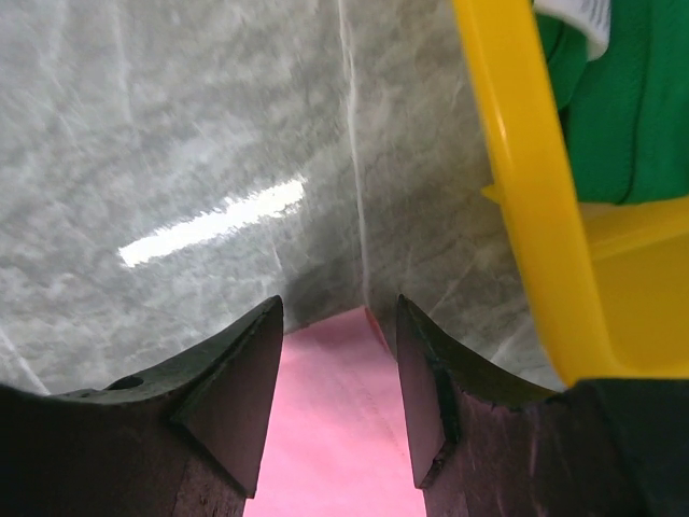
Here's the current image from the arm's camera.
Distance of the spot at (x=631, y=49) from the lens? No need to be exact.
10 cm
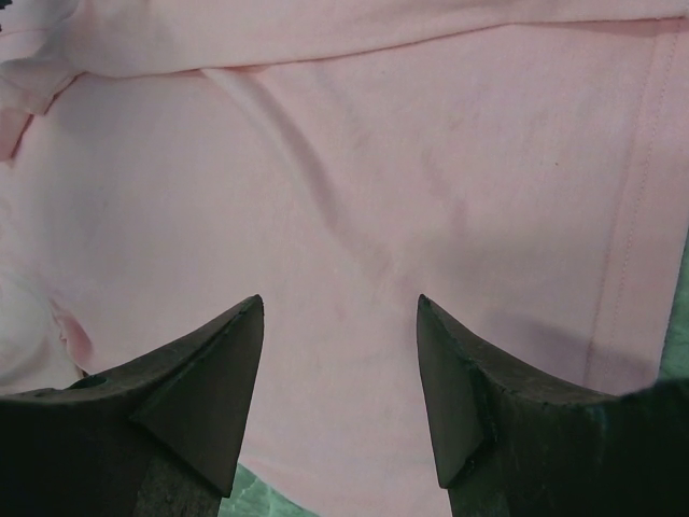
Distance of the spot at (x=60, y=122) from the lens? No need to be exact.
36 cm
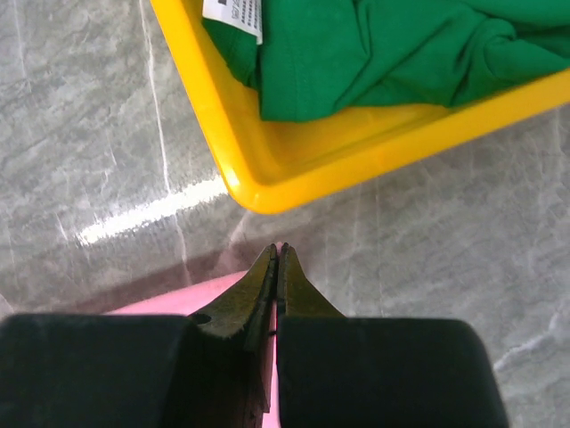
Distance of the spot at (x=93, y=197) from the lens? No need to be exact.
22 cm
